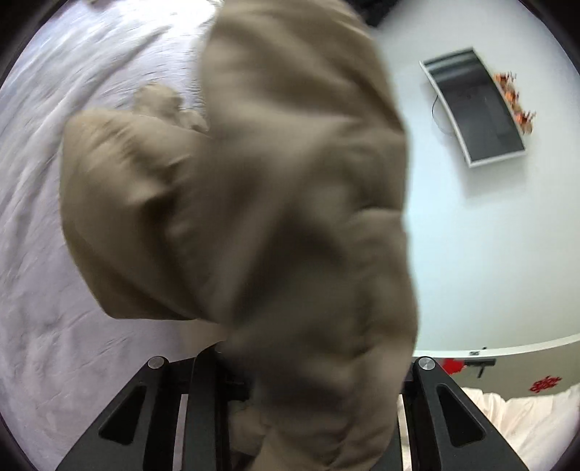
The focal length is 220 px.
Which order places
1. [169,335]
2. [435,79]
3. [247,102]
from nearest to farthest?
[247,102], [169,335], [435,79]

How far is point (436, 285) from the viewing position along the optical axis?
111.8 cm

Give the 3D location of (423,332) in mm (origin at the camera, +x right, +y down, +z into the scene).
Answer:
(803, 516, 1126)

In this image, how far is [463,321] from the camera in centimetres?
95.1

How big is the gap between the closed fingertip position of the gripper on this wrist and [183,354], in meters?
0.176

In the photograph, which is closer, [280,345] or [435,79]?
[280,345]

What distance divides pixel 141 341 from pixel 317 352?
0.760 ft

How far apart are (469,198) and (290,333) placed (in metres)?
1.401

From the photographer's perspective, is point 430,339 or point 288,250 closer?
point 288,250

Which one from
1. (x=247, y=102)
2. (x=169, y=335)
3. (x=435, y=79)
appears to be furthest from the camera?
(x=435, y=79)

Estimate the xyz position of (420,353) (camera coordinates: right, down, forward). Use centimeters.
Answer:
(77.0, 62.5, 107.1)

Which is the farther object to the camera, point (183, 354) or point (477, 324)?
point (477, 324)

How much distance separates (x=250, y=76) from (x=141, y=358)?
266 millimetres

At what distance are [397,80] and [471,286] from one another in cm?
141.8

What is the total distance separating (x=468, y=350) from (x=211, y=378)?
56.13 inches

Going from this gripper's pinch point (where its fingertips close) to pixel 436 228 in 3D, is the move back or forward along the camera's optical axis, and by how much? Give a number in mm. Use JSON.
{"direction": "forward", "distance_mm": 999}

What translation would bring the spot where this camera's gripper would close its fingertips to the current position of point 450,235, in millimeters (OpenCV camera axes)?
(924, -103, 940)

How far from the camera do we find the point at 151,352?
197 millimetres

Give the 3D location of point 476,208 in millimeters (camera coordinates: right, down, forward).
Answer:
(1049, -219, 939)

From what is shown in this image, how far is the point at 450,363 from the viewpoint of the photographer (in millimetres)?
823

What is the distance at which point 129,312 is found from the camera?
0.266 ft

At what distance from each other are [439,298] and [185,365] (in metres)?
1.393

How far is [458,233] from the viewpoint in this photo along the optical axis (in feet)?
3.389

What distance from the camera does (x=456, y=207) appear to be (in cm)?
103.4

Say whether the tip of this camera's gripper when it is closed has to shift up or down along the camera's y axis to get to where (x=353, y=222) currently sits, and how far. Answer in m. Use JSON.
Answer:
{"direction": "up", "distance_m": 0.040}

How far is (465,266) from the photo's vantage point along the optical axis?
99.4 centimetres

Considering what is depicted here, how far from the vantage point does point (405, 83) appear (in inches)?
42.93
